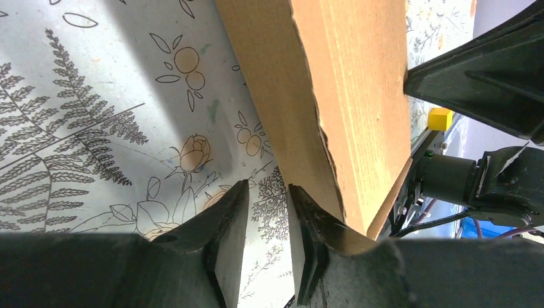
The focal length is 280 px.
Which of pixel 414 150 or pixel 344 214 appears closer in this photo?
pixel 344 214

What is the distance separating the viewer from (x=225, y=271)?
7.8 centimetres

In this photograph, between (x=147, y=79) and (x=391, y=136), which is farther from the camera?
(x=391, y=136)

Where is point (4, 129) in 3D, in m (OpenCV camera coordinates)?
(-0.085, -0.009, 0.086)

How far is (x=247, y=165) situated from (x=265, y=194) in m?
0.03

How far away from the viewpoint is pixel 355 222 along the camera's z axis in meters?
0.15

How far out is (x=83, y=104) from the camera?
0.327 ft

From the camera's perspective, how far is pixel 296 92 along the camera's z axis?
0.11 m

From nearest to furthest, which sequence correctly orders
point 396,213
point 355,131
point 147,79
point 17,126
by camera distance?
point 17,126, point 147,79, point 355,131, point 396,213

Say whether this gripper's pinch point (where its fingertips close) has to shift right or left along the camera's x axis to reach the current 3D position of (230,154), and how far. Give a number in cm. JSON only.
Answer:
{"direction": "left", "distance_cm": 2.1}

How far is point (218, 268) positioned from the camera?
68mm

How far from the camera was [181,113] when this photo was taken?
12.8 centimetres

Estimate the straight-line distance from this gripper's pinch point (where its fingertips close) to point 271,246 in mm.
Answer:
64

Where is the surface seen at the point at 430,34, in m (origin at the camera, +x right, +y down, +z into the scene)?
(0.202, -0.157, 0.349)

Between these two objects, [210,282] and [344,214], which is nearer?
[210,282]

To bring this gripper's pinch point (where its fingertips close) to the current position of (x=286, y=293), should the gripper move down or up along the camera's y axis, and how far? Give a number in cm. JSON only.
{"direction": "down", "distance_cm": 9.0}

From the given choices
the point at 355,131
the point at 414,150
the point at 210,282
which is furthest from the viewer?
the point at 414,150

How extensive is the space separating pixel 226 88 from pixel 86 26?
0.209ft

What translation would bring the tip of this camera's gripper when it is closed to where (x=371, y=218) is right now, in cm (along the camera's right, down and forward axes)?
(6.2, 1.9, 1.9)

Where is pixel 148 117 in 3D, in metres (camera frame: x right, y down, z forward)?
(-0.053, -0.017, 0.118)

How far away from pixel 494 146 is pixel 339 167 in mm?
668

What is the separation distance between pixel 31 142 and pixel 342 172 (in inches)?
4.74

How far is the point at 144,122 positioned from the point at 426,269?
0.12 meters

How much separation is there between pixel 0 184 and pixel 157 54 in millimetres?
71

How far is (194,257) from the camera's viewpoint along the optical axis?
0.05m

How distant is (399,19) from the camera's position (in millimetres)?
161

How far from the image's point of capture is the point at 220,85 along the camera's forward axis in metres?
0.14
